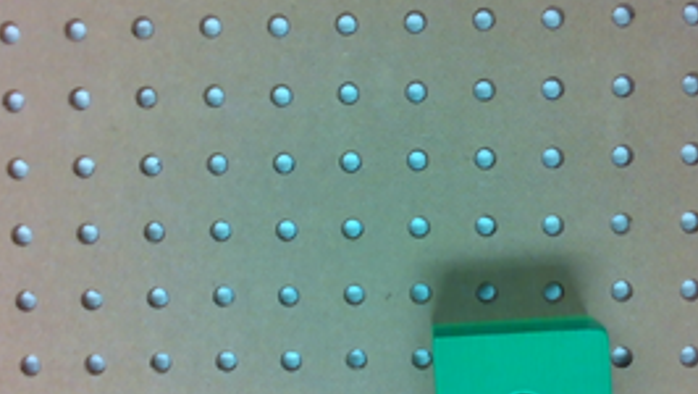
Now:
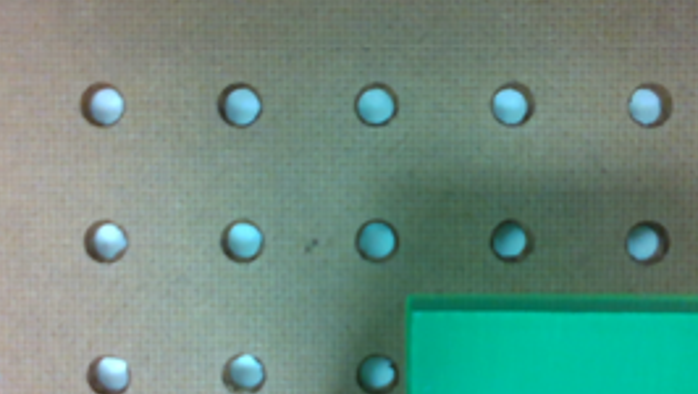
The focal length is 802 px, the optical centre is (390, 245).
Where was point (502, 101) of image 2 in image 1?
[481, 223]
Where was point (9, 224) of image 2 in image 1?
[241, 288]
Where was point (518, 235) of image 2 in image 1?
[490, 288]
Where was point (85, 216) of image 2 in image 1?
[278, 283]
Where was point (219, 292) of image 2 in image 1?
[343, 320]
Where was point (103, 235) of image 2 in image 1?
[286, 291]
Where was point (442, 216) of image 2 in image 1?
[452, 281]
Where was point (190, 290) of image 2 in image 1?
[329, 319]
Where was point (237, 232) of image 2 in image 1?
[351, 289]
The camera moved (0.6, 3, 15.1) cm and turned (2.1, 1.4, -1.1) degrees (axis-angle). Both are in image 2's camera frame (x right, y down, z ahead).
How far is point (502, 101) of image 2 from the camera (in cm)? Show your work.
In image 1: (481, 223)
Lens distortion: small
Without the rotation = (481, 223) rotated by (-2.1, -1.4, 1.1) degrees = (461, 254)
Disparity in y = 254 - 101 = 153 px
Pixels from centre = 254 - 245 = 9 px
Depth = (focal length · move down - pixels from centre · move ahead) / disparity = (802 · 3 - 9 · 15.1) / 153 = (2406 - 135.9) / 153 = 2270.1 / 153 = 14.8 cm
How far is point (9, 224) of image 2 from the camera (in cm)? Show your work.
In image 1: (241, 288)
Lens distortion: small
Without the rotation = (241, 288) rotated by (-2.1, -1.4, 1.1) degrees = (219, 315)
Disparity in x = 219 - 9 = 210 px
Pixels from centre = 219 - 390 = -171 px
Depth = (focal length · move right - pixels from centre · move ahead) / disparity = (802 · 0.6 - (-171) · 15.1) / 210 = (481.2 - (-2582.1)) / 210 = 3063.3 / 210 = 14.6 cm
